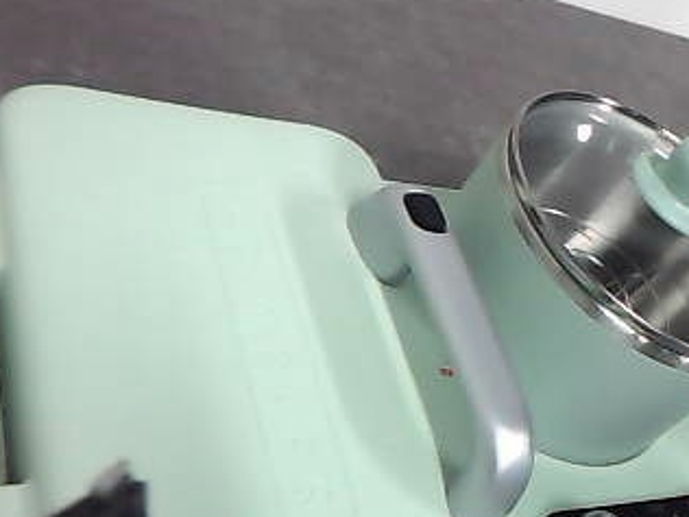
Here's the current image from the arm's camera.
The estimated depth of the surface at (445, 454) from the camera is 358mm.
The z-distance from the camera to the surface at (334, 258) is 407mm.
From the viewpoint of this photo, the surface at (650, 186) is 413mm away.
